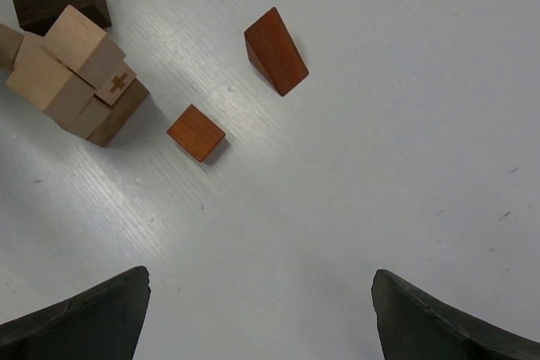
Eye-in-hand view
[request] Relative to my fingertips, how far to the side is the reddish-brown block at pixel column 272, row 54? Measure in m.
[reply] right 0.003
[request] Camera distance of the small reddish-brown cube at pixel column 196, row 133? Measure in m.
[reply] 0.297
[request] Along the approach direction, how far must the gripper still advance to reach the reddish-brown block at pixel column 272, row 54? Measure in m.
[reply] 0.205
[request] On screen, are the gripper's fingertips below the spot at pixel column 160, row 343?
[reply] No
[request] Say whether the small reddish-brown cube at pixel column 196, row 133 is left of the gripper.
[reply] Yes
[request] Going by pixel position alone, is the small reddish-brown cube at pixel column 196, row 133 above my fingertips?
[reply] Yes
